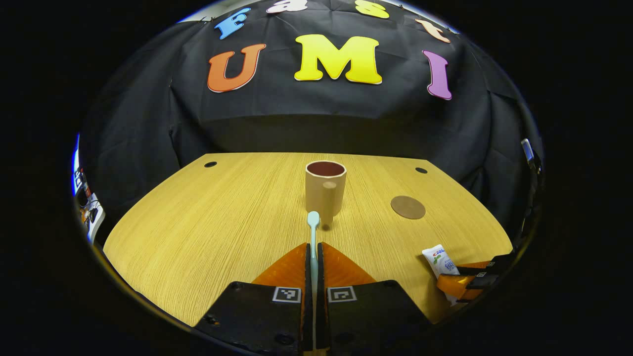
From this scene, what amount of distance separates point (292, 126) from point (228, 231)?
18.29 inches

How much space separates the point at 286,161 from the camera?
526mm

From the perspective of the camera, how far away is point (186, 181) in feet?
1.259

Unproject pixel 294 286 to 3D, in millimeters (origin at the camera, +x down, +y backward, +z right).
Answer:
(72, -76, -12)

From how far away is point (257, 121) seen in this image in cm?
54.3

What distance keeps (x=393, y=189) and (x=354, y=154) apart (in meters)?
0.277

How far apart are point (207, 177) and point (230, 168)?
8.7 centimetres

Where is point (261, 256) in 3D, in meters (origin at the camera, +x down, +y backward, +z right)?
(0.129, -0.206, -0.080)

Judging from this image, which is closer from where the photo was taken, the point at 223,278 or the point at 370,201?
the point at 223,278

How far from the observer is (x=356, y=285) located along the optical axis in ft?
0.244

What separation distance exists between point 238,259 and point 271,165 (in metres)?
0.360

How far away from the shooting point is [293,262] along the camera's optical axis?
10.9 centimetres

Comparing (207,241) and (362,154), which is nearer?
(207,241)

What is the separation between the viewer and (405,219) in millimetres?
281

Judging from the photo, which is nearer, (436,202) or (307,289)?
(307,289)

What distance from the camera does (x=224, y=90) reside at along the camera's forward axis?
1.540ft

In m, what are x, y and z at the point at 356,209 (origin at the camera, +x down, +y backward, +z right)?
(0.065, -0.315, 0.086)

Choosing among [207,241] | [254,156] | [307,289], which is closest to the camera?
[307,289]

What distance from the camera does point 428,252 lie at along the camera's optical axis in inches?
7.38

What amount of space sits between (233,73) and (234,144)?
363 millimetres

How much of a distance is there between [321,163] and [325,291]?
252 mm

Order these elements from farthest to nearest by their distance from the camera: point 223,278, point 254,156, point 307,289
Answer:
point 254,156, point 223,278, point 307,289

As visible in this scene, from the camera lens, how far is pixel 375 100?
490 millimetres
